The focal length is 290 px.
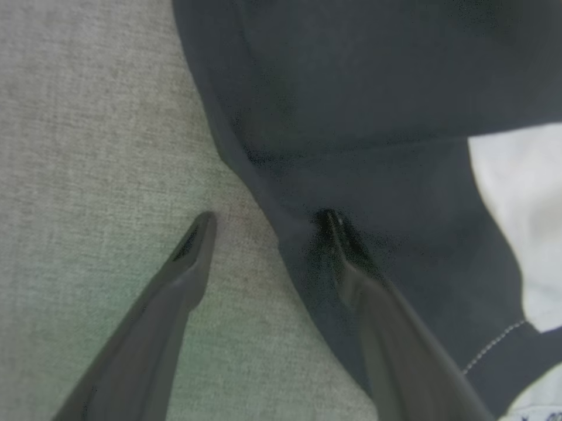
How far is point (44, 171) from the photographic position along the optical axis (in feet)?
0.339

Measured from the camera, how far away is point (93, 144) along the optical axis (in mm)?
104

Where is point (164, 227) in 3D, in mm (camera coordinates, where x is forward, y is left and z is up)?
(109, 46, -6)

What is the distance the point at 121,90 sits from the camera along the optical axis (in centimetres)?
10.3

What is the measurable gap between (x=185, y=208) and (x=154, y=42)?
0.064 m

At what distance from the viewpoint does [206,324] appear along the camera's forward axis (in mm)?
116

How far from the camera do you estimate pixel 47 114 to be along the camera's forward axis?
10.1 cm

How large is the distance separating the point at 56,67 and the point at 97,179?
0.151 ft

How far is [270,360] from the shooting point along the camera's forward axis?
0.119m

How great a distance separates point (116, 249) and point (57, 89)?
66 millimetres

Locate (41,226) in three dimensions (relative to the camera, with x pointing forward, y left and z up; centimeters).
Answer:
(10.6, 9.6, -0.7)

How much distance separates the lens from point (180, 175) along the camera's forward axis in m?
0.108

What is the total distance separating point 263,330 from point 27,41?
0.479ft

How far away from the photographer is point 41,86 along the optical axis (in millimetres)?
100

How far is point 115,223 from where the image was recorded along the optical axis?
0.108 metres

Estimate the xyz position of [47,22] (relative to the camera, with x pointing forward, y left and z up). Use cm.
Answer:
(9.7, 9.0, 7.2)

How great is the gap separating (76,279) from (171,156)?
63mm

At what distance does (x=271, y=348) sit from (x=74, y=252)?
0.088 metres
